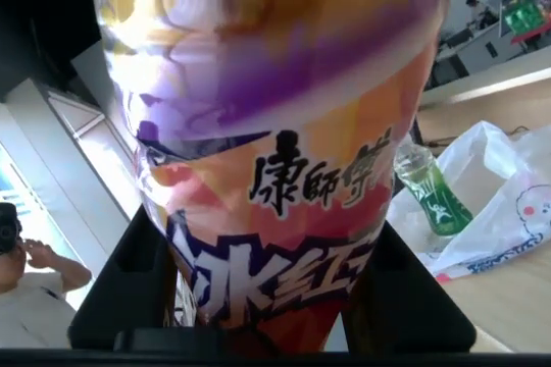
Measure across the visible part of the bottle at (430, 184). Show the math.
True span ≈ 5.8 cm
Endpoints: (414, 195), (443, 177)
Apparent span = √((443 − 414)² + (195 − 177)²) = 34 px
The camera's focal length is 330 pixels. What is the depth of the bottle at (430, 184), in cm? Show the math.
Distance from the camera = focal length × true span ÷ apparent span = 330 × 5.8 ÷ 34 = 56.3 cm
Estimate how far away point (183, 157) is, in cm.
6.2
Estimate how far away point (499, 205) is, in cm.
48.7
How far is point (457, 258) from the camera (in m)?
0.511
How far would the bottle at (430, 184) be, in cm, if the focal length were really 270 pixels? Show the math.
Distance from the camera = focal length × true span ÷ apparent span = 270 × 5.8 ÷ 34 = 46.1 cm
